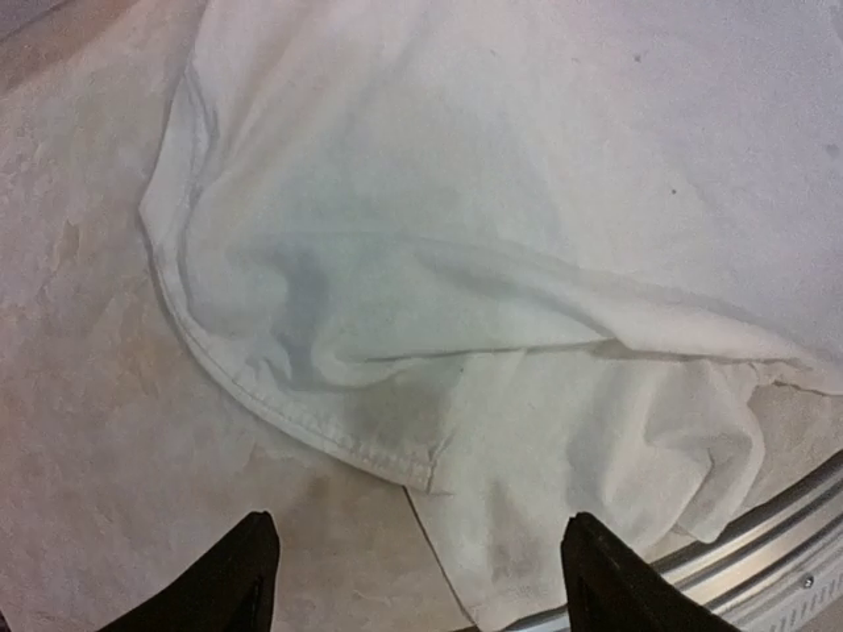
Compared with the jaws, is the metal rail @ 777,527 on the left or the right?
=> right
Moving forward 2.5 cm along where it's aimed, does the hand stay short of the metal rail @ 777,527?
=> yes
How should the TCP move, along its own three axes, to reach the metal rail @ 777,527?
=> right 21.7 cm, then down 11.2 cm, then forward 5.4 cm
